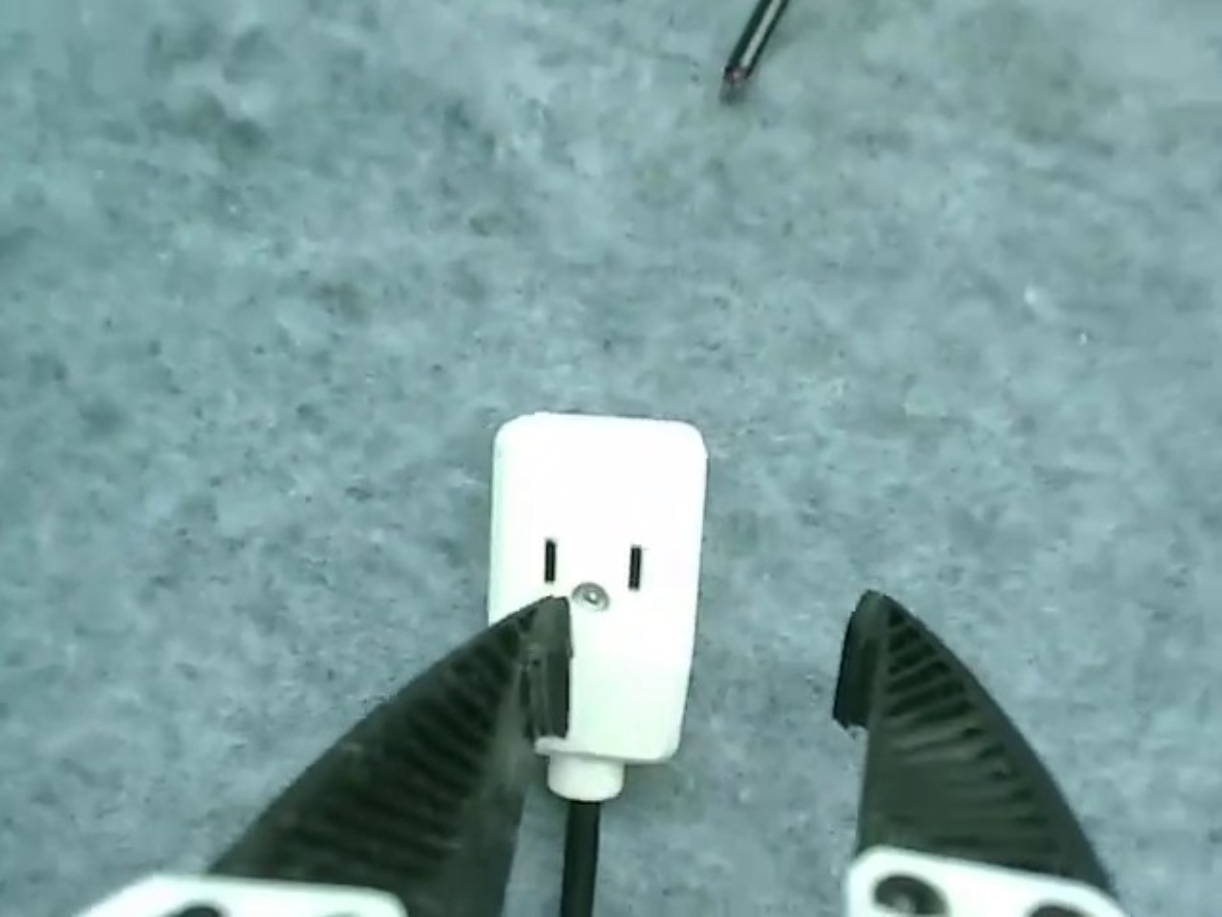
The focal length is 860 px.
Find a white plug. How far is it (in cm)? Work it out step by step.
Pixel: (596, 495)
Endpoints: (579, 799), (603, 418)
Span in pixels = sqrt((603 - 579)^2 + (799 - 418)^2) = 382 px
Actual span ≈ 5.9 cm
Depth = focal length * actual span / span in pixels = 860 * 5.9 / 382 = 13.3 cm
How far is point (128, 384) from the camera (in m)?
0.135
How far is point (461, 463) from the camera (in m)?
0.137
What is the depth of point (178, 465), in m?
0.136
